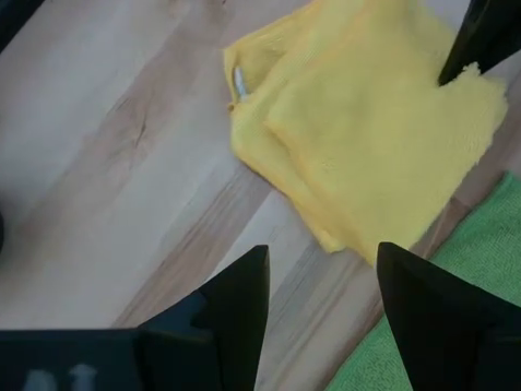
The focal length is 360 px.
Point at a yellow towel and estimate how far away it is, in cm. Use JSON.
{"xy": [365, 139], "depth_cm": 23.0}
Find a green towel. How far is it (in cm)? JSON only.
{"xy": [520, 249], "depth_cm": 24.5}
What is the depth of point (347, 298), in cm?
24.4
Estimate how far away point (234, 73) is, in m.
0.256
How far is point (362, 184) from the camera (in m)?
0.229
